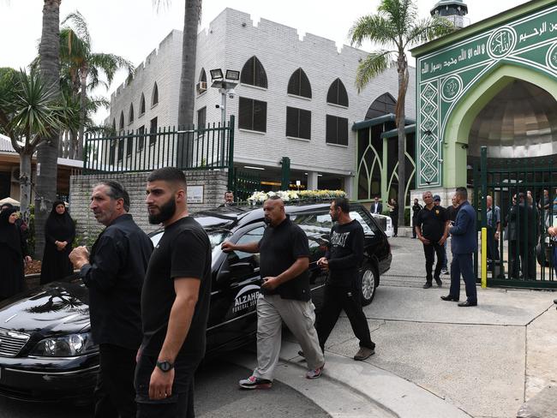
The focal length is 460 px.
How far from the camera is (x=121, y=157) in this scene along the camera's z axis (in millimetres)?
11180

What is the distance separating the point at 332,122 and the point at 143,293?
957 inches

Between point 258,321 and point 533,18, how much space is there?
16100mm

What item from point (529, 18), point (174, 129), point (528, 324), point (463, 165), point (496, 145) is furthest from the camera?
point (496, 145)

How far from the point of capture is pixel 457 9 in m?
35.5

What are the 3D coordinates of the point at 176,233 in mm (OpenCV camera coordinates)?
(-502, 121, 2299)

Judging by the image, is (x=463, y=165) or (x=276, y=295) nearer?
(x=276, y=295)

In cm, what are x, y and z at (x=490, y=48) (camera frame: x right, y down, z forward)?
(774, -587, 1697)

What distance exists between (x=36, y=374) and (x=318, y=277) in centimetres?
356

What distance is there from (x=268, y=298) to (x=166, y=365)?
7.59ft

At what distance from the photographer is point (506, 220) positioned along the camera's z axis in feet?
31.8

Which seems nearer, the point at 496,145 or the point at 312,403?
the point at 312,403

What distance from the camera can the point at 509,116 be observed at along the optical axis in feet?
70.0

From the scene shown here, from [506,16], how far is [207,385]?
16932mm

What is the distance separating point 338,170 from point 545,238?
1795 cm

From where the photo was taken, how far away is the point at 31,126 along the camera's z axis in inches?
367

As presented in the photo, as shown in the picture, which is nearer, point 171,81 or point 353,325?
point 353,325

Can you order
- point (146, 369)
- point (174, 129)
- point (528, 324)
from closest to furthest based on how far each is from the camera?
point (146, 369) → point (528, 324) → point (174, 129)

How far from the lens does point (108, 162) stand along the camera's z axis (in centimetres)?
1214

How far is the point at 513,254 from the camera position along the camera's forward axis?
8820mm

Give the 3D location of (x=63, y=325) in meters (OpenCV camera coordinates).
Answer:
(-1.73, 0.94, 3.75)

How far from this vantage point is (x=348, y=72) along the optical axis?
26.3 m

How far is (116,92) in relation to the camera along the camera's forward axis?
118ft
